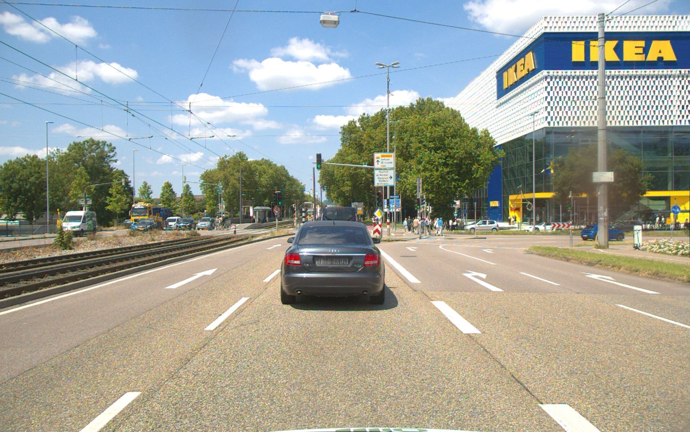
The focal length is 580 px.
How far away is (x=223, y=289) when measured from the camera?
1207cm

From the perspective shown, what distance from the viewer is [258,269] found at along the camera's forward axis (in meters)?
16.8

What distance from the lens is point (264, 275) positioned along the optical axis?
49.5ft

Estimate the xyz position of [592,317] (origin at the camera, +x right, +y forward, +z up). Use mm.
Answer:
(3795, 9123, -1568)

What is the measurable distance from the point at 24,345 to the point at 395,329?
4573 mm

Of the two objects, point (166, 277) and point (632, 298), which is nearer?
point (632, 298)

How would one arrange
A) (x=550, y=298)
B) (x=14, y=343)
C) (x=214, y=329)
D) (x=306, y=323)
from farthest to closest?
(x=550, y=298) → (x=306, y=323) → (x=214, y=329) → (x=14, y=343)

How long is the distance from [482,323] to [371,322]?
5.28ft

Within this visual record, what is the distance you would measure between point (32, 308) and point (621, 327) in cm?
917

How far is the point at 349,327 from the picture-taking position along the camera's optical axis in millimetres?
8133

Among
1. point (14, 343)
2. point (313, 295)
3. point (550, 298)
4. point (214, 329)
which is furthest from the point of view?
point (550, 298)

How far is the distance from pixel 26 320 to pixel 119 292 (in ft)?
10.5

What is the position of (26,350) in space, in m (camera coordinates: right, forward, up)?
(-3.68, 6.59, -1.49)

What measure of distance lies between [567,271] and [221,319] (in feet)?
38.0

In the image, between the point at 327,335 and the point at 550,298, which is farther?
the point at 550,298

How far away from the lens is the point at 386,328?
26.5ft

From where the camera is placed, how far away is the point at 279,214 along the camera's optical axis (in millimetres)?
50333

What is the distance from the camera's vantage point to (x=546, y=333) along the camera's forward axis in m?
7.70

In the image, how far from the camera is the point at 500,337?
7506mm

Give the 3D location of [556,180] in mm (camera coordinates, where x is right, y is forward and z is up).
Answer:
(27261, 76782, 4054)

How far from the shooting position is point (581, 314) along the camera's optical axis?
9349 millimetres

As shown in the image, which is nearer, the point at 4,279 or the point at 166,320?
the point at 166,320

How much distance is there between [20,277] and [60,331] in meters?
9.10
